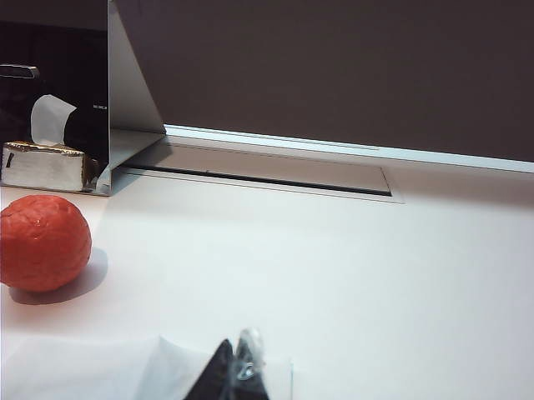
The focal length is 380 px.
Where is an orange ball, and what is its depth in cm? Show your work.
Location: (45, 233)
Edges: (45, 195), (45, 291)
Size in the image = 291 - 195 = 96 px
Actual size ≈ 7.2 cm
Depth = focal length · actual size / size in the image = 380 · 7.2 / 96 = 28.5 cm
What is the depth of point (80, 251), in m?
0.29
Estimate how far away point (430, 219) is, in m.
0.46
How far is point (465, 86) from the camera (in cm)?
55.3
